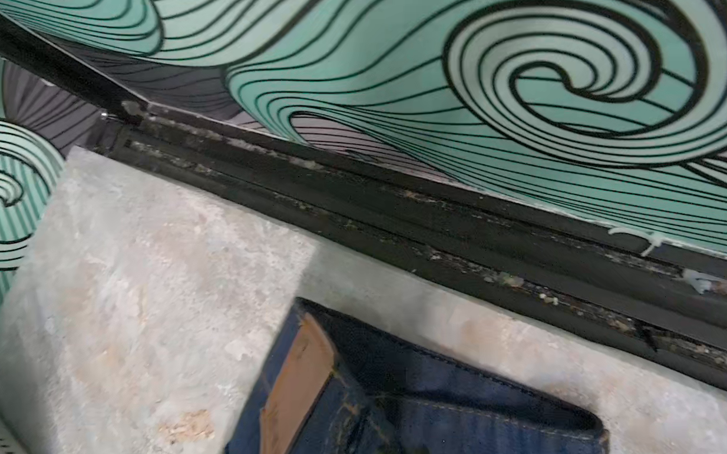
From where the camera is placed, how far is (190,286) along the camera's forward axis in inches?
12.46

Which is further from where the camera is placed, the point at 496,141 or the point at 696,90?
the point at 496,141

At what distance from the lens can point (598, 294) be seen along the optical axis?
21.1cm

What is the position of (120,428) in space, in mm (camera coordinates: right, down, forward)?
(-182, 143, 308)

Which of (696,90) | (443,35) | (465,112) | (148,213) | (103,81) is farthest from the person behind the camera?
(103,81)

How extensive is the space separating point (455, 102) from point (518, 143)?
3.8 cm

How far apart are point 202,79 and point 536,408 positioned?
12.17 inches

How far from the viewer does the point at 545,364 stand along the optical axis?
7.67 inches

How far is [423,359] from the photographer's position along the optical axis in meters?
0.220

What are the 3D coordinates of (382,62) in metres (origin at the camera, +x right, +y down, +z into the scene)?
(0.010, -0.071, 0.187)

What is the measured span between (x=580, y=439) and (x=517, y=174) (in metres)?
0.133

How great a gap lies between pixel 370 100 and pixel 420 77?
4.8cm

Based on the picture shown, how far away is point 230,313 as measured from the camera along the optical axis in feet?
0.962

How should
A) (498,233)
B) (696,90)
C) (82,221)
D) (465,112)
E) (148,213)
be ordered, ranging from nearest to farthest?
(696,90), (465,112), (498,233), (148,213), (82,221)

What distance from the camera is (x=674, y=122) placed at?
0.452 ft

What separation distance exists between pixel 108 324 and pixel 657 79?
397 mm

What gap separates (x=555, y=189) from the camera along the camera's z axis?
22.3cm

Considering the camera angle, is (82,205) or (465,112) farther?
(82,205)

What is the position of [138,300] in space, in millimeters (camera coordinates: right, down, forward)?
(-182, 57, 336)

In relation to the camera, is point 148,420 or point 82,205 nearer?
point 148,420

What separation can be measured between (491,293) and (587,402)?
2.74 inches

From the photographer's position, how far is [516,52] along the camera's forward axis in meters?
0.143

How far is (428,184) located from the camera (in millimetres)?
291
